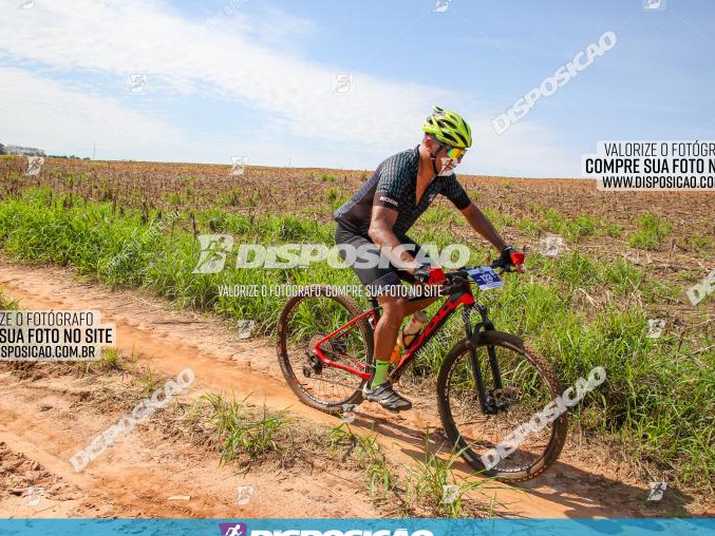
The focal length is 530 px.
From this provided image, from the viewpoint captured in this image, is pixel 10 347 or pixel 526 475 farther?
pixel 10 347

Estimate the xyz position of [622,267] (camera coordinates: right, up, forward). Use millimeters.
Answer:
(4120, 6, 8435)

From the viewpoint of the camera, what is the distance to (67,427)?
457cm

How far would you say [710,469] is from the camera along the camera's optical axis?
4.31m

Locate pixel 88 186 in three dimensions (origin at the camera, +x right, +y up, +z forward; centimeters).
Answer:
(-989, 300, 1941)

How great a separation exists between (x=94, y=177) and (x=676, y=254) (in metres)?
22.7

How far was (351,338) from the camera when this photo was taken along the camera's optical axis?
5932 millimetres

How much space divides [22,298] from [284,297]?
3.93 metres

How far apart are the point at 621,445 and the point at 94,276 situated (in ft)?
26.2

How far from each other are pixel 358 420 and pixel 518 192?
68.3 ft

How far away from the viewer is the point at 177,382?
5.46 metres

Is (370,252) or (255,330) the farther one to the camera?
(255,330)

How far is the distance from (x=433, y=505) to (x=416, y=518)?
0.62ft

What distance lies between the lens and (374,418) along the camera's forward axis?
17.0 feet

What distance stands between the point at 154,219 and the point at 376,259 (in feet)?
25.5

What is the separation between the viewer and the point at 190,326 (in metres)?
7.22

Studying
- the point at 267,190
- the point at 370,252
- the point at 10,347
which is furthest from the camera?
the point at 267,190

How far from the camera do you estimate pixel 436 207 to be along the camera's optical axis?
1558 cm

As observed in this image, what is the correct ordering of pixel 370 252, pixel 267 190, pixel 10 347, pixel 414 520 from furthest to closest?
pixel 267 190
pixel 10 347
pixel 370 252
pixel 414 520

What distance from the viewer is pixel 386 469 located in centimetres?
405

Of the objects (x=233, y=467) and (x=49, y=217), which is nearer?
(x=233, y=467)

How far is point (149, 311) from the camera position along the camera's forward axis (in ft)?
25.1

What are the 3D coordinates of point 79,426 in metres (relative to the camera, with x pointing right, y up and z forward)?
(-2.43, -1.39, 4.60)
